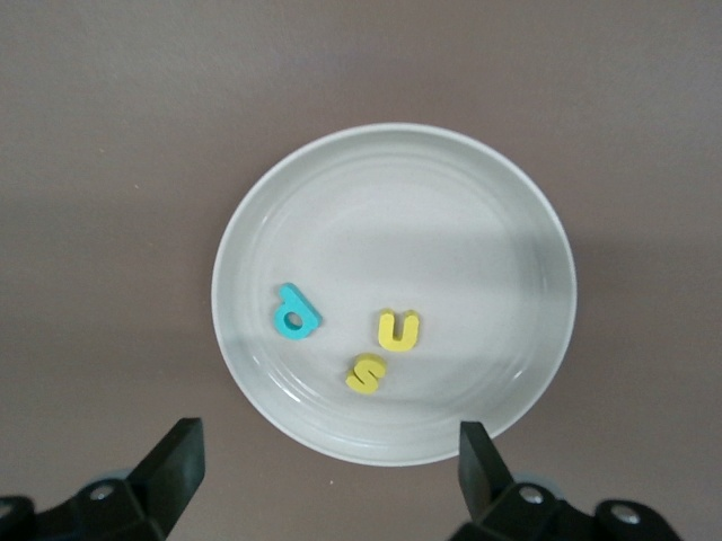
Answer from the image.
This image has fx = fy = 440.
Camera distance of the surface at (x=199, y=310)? 10.6 in
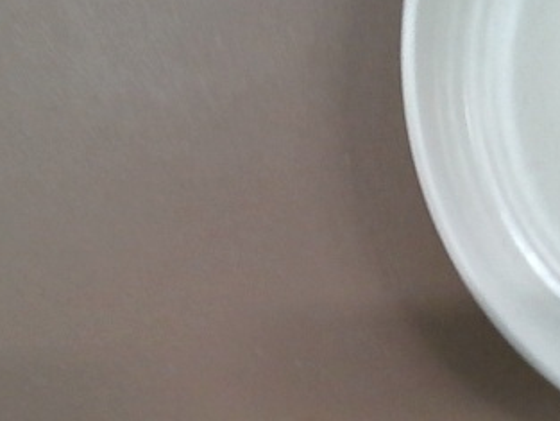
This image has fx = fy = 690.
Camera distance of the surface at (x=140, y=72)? 7.8 in
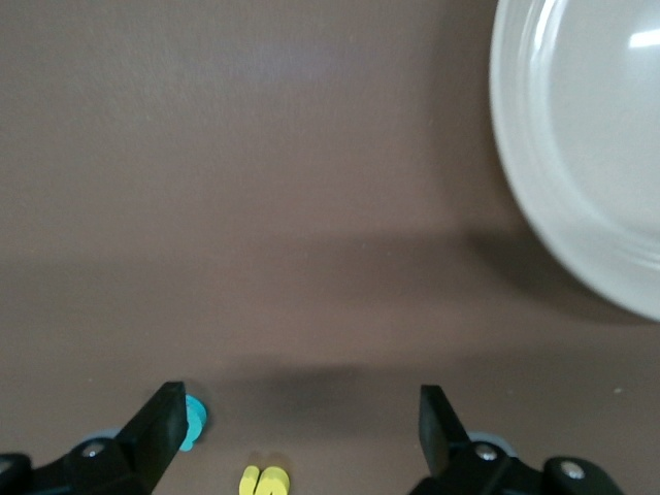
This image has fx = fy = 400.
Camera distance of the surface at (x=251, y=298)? 7.3 in
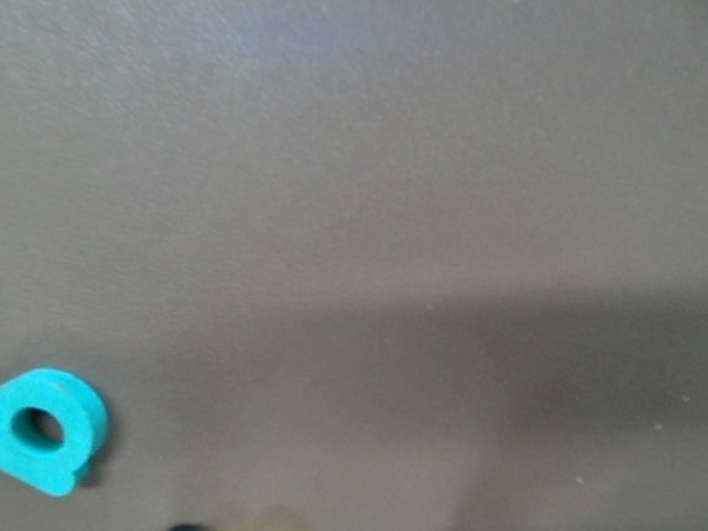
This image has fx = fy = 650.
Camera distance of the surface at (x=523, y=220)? 5.2 in
